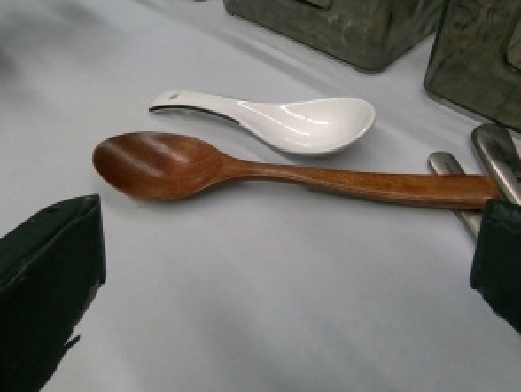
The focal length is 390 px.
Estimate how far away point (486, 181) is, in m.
0.160
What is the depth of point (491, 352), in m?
0.128
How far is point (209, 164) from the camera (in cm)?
18.6
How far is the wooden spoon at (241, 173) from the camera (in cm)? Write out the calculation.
Real size ≈ 18.1 cm
Edges: (92, 161), (495, 195)
Size in the image = √((495 - 92)² + (195 - 161)²) = 404 px
Depth = focal length × real size / size in the image = 390 × 18.1 / 404 = 17.5 cm
